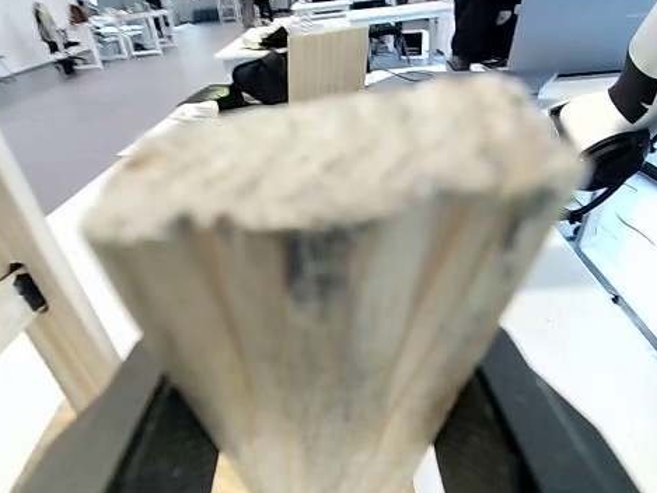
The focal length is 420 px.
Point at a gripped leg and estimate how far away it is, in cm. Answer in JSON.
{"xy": [321, 287], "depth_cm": 5.1}
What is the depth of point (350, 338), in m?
0.056
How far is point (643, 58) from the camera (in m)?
0.352
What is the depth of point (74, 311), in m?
0.194
